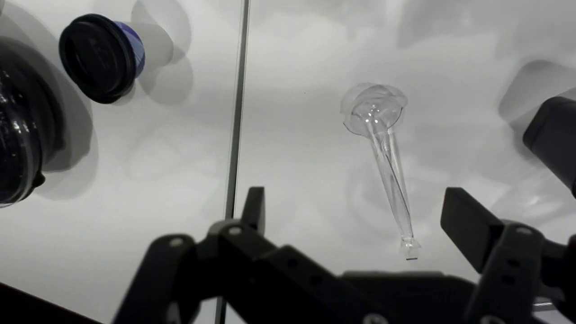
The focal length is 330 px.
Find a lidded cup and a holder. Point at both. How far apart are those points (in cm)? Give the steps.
Lidded cup: at (97, 58), depth: about 31.8 cm
Holder: at (555, 140), depth: about 29.2 cm
Gap in the image plane: about 42.7 cm
Depth gap = 31.8 - 29.2 = 2.6 cm
Total distance = sqrt(gap in the image plane^2 + depth gap^2) = sqrt(42.7^2 + 2.6^2) = 42.8 cm
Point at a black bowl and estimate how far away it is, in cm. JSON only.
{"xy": [18, 144], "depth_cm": 40.9}
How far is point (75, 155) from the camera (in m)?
0.525
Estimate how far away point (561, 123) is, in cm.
29.2
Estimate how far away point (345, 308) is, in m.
0.073
